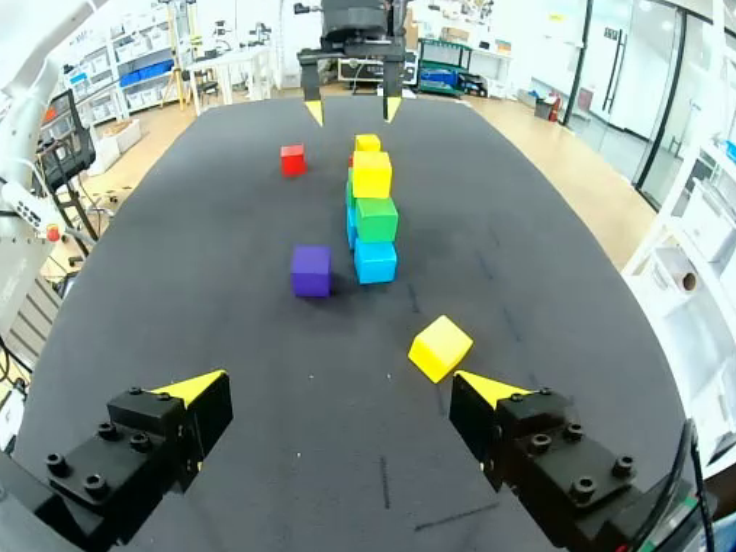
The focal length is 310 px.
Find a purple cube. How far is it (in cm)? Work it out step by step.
Position in the image: (311, 263)
Opposite edges: (311, 246), (311, 297)
Size in the image = 297 - 246 = 51 px
Real size ≈ 4.2 cm
Distance = focal length × real size / size in the image = 310 × 4.2 / 51 = 25.5 cm
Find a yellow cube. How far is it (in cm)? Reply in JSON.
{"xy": [437, 350], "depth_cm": 19.0}
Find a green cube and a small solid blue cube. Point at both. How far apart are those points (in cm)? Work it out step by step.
Green cube: pixel (376, 214), depth ≈ 24.1 cm
Small solid blue cube: pixel (376, 257), depth ≈ 25.1 cm
Difference in the image plane ≈ 3.4 cm
Depth difference = 25.1 - 24.1 = 1.0 cm
Total distance = √(difference in the image plane² + depth difference²) = √(3.4² + 1.0²) = 3.5 cm
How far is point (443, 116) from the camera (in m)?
0.593
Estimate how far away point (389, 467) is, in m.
0.164
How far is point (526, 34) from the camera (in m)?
3.152
